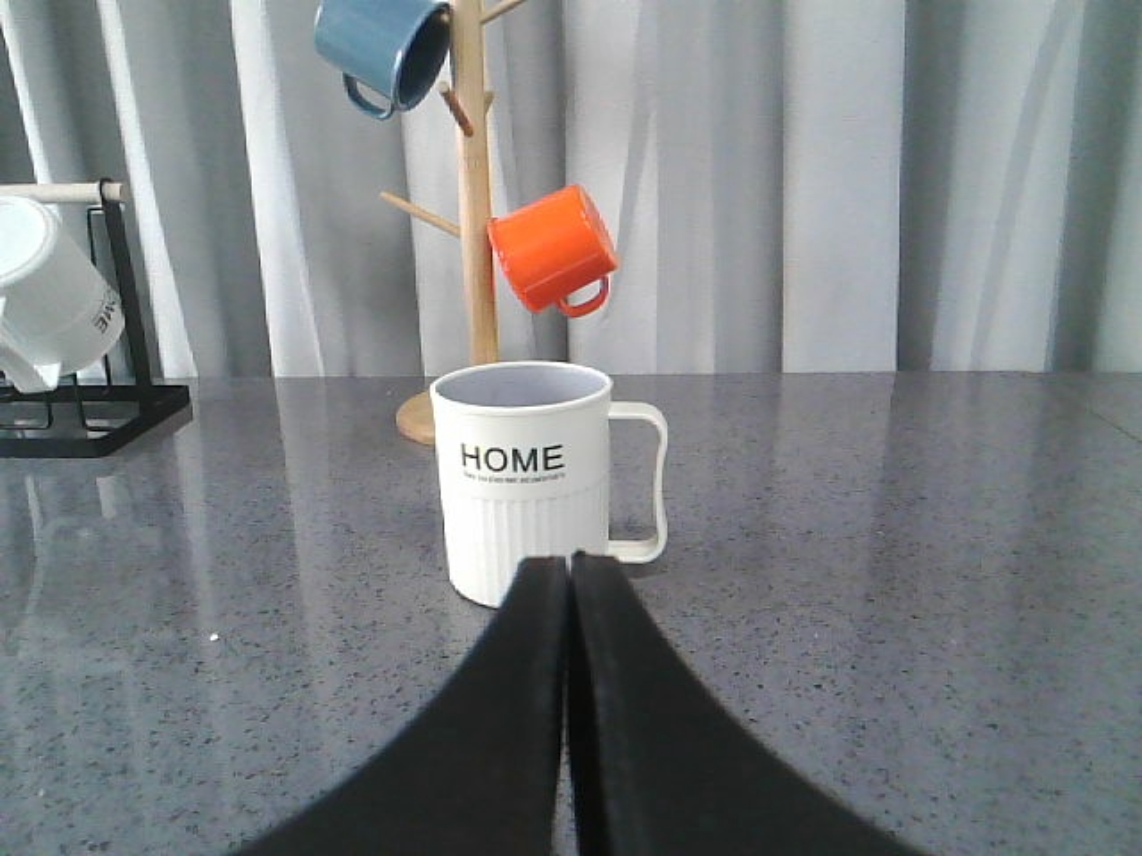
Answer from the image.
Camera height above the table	21 cm
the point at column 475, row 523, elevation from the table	4 cm
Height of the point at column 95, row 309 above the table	10 cm
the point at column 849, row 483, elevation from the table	0 cm
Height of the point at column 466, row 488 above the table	6 cm
